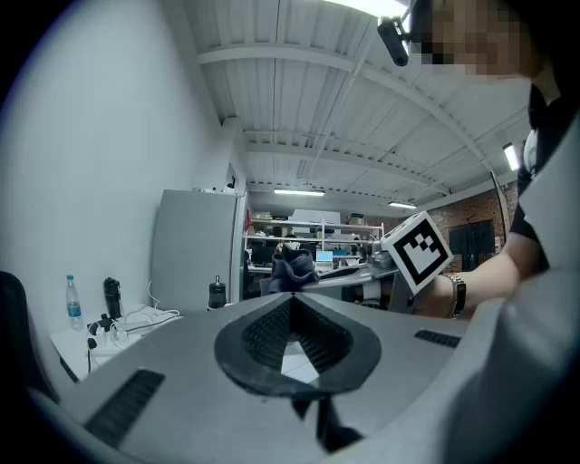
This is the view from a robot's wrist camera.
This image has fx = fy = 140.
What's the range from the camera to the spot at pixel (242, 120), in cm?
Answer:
The camera is 163.3 centimetres from the spot at pixel (242, 120).
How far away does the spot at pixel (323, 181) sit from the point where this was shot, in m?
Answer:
Roughly 3.451 metres.
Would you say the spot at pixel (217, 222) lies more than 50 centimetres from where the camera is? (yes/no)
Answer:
Yes
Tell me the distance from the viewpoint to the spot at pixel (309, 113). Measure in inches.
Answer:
About 60.1 inches.
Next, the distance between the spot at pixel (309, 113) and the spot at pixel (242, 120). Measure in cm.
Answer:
I'd say 95.5 centimetres.
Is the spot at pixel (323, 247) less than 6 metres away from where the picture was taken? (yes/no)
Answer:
Yes
